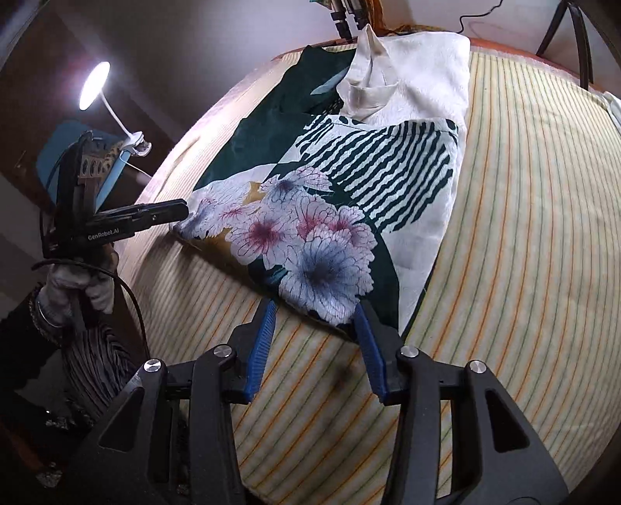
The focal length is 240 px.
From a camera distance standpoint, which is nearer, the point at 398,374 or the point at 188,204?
the point at 398,374

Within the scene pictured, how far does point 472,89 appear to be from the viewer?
0.526 ft

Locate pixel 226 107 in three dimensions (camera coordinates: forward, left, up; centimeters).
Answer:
(38.7, 16.0, 26.4)

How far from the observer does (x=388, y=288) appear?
0.370ft

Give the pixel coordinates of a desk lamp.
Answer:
(94, 85)

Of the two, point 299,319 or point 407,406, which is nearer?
point 407,406

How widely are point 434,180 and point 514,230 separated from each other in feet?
0.191

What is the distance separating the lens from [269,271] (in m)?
0.145

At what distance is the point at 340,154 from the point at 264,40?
1.987 ft

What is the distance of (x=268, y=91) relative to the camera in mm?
330

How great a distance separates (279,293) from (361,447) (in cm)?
9.8

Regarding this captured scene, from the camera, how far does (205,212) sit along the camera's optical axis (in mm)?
209

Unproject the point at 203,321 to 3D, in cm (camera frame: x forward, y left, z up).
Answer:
(15.7, 7.7, -5.4)

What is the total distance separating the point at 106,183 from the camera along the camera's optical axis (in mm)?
500

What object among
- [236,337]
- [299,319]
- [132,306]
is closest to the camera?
[236,337]

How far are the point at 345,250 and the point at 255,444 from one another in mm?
127

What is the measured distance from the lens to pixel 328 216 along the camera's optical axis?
0.147 m

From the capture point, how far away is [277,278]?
0.462ft
